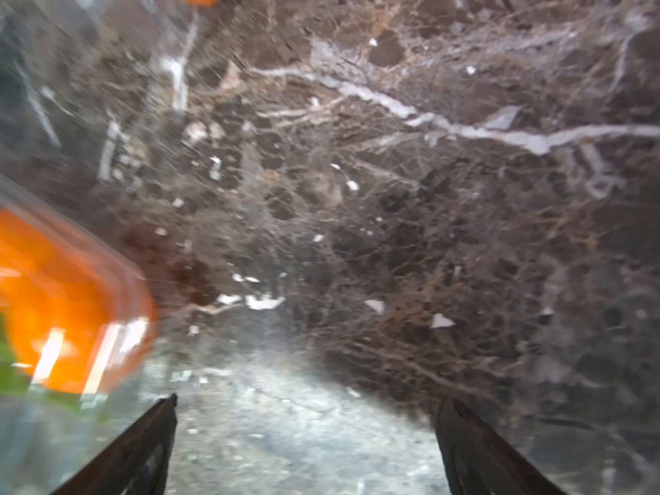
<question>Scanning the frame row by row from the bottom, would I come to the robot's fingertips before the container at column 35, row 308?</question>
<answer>Yes</answer>
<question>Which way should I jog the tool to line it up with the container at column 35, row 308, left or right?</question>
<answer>left</answer>
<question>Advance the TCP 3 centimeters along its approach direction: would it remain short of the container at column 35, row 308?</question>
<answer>Yes</answer>
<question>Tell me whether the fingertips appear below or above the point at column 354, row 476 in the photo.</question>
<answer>Above</answer>
